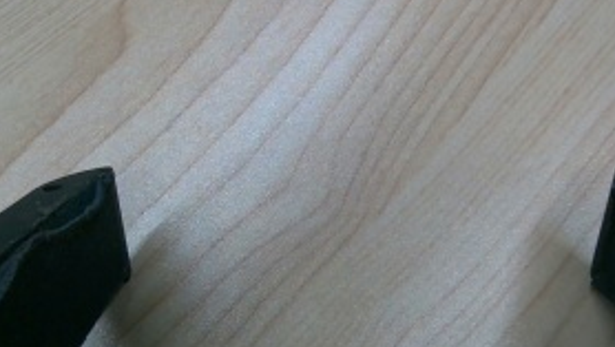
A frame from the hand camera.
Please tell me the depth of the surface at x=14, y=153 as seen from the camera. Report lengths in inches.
4.2 inches
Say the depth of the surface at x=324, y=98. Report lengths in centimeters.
11.2 centimeters
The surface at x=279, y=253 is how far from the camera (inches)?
3.8 inches
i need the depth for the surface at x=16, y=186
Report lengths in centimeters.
10.4 centimeters
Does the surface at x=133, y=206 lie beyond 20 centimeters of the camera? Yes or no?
no
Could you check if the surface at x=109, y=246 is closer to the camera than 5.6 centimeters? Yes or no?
no
